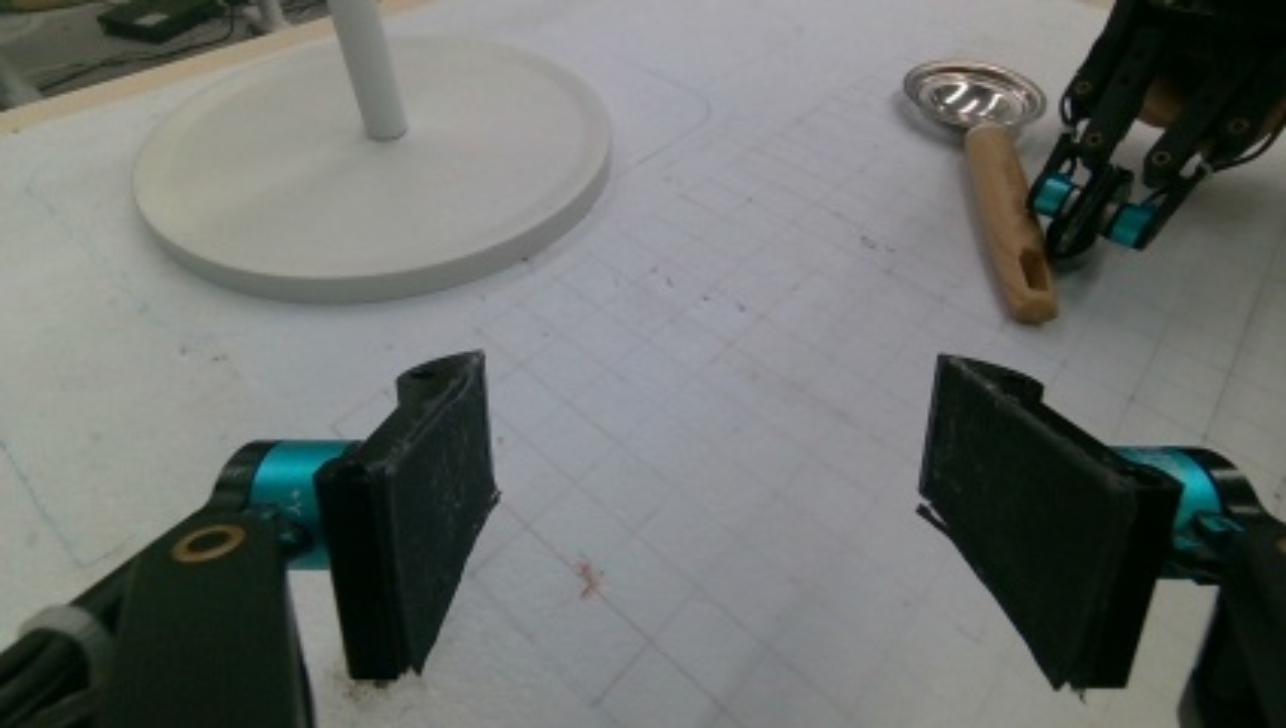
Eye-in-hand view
Can you estimate how wide the wooden handle actually is?
0.019 m
